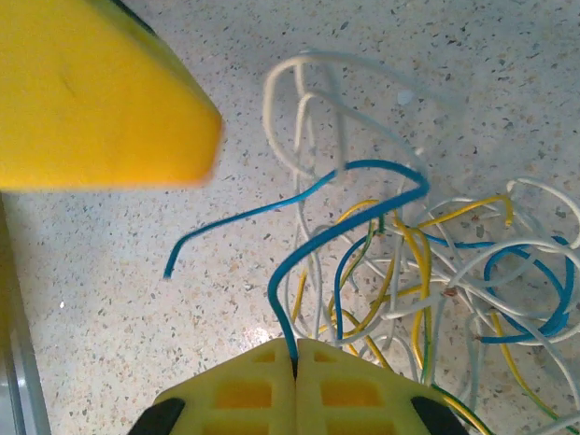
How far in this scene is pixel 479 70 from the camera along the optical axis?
0.158 metres

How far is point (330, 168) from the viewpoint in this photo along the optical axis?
18.0 centimetres

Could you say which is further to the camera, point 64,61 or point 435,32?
point 435,32

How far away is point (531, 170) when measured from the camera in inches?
5.36

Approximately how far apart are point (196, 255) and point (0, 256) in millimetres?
229

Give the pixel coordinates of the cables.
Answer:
(439, 275)

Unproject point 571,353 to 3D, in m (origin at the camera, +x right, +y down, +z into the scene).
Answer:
(0.090, 0.043, 0.115)

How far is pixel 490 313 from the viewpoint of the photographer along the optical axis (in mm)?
129

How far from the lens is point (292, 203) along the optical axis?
0.184 m

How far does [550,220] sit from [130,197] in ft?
0.779

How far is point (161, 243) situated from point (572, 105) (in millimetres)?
212

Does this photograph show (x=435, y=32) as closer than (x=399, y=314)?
No

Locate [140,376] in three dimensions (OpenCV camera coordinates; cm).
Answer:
(-8.2, 8.8, 19.9)

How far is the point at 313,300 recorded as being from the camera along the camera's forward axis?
0.163m

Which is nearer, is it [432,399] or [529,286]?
[432,399]

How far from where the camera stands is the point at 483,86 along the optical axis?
0.508 feet

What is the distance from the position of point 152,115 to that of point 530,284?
13.0 centimetres

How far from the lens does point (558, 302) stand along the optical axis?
12.0 cm
